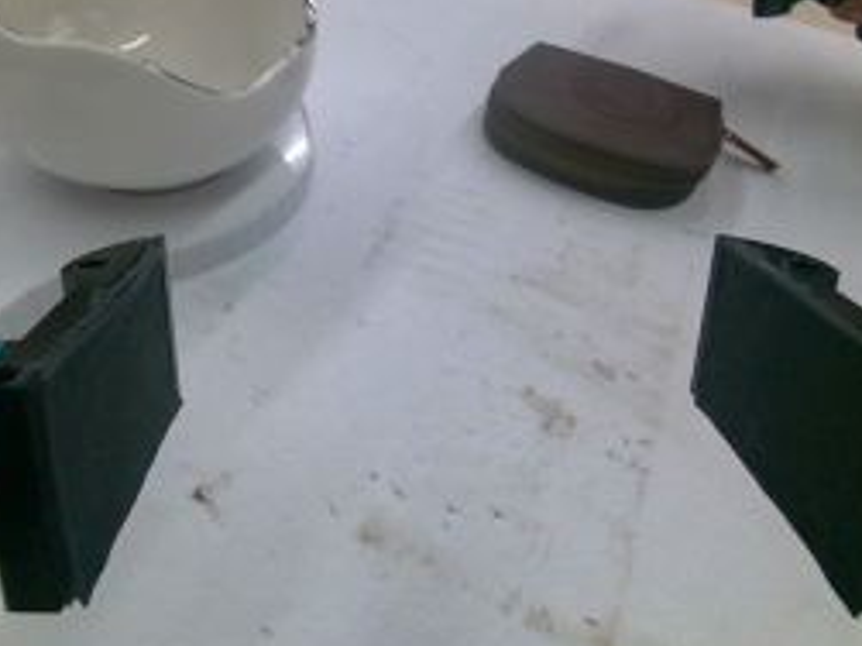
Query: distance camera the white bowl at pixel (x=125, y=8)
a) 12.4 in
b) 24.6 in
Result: a) 12.4 in
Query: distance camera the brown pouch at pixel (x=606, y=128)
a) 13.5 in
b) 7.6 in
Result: a) 13.5 in
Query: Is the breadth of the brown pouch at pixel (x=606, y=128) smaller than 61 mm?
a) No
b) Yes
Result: a) No
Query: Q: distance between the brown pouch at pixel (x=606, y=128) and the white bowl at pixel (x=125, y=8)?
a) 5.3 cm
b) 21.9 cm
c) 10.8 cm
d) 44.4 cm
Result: b) 21.9 cm
